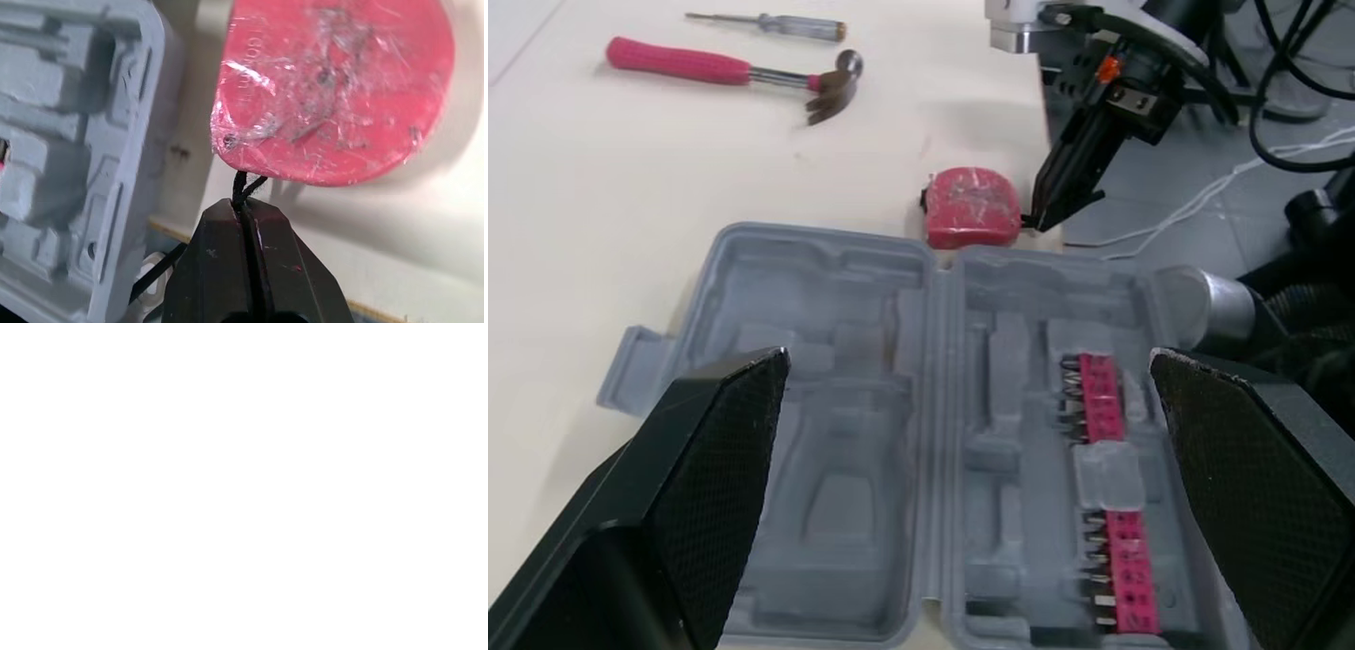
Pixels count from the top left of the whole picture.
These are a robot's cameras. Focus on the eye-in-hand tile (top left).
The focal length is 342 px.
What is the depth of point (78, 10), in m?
0.11
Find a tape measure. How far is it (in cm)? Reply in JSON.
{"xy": [337, 86], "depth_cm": 8.3}
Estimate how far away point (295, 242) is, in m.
0.07
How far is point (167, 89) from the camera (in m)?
0.11
